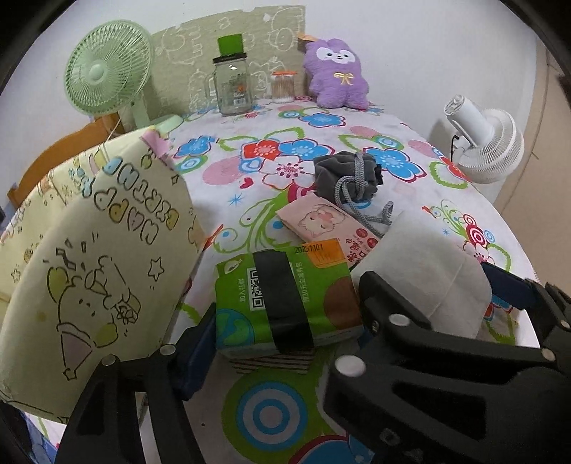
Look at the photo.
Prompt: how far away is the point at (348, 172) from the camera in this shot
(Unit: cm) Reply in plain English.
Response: Seen from the camera, the point at (348, 172) lies at a depth of 16.7 cm.

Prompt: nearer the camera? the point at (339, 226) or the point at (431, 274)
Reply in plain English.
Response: From the camera's viewpoint, the closer of the point at (339, 226) and the point at (431, 274) is the point at (431, 274).

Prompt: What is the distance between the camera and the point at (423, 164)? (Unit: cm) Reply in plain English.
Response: From the viewpoint of this photo, the point at (423, 164) is 23.5 cm away.

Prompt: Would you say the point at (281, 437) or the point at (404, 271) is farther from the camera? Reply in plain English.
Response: In terms of distance to the camera, between the point at (281, 437) and the point at (404, 271) the larger belongs to the point at (404, 271).

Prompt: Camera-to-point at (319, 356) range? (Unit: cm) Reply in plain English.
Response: The camera is separated from the point at (319, 356) by 10.9 cm.

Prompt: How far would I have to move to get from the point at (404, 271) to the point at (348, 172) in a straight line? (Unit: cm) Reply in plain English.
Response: Taking depth into account, the point at (404, 271) and the point at (348, 172) are 9.4 cm apart.

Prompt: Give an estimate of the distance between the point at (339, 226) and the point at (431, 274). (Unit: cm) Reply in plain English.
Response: As the crow flies, the point at (339, 226) to the point at (431, 274) is 7.4 cm.

